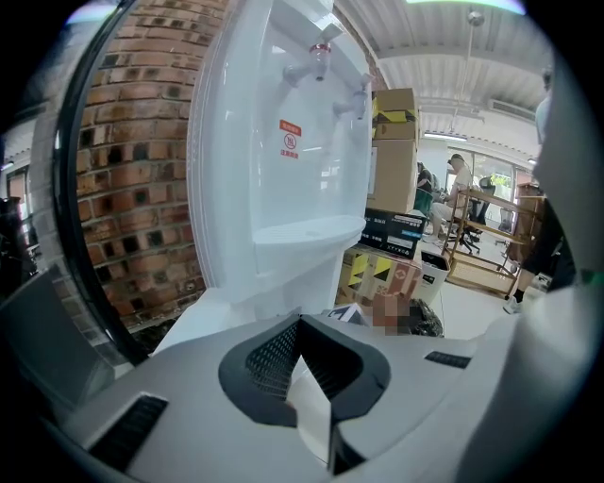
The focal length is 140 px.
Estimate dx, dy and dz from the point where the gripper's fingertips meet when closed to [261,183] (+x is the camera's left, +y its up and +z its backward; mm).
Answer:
(50, 111, -28)

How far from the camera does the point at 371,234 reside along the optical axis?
1.730ft

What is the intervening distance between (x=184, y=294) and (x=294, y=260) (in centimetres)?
47.2

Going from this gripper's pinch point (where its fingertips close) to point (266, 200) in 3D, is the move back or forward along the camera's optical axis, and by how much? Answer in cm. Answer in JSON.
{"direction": "forward", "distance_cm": 3.8}

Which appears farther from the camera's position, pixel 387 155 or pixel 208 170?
pixel 387 155

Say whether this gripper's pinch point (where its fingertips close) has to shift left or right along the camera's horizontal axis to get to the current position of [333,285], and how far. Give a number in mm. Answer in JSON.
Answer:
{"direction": "right", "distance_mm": 79}

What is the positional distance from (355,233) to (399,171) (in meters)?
0.328

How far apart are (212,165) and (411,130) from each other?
0.569 meters

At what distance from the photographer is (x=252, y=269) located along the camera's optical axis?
0.122 m

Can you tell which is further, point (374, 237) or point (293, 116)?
point (374, 237)

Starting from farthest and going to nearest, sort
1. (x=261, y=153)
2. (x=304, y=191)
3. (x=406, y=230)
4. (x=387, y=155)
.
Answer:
1. (x=406, y=230)
2. (x=387, y=155)
3. (x=304, y=191)
4. (x=261, y=153)

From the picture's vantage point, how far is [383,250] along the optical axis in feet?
1.671

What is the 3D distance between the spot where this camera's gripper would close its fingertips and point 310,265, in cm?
6.5

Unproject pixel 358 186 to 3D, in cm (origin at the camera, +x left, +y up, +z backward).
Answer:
(-11.3, 10.8, -27.1)

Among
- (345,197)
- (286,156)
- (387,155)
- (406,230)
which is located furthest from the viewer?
(406,230)

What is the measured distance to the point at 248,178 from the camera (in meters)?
0.099

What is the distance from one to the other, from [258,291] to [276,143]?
155 millimetres

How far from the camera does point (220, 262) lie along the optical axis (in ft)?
0.352

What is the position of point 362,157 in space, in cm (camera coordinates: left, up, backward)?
(-11.9, 16.3, -24.8)

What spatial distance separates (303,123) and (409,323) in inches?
28.14

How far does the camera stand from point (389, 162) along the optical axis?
0.358 m

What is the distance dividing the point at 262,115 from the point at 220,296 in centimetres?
18.8

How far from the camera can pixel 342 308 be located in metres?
0.208

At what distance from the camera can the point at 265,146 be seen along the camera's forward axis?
0.128 m

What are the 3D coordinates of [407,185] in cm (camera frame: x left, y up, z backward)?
(-30.2, 15.5, -34.4)

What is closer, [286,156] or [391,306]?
[286,156]

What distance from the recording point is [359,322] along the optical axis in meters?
0.189
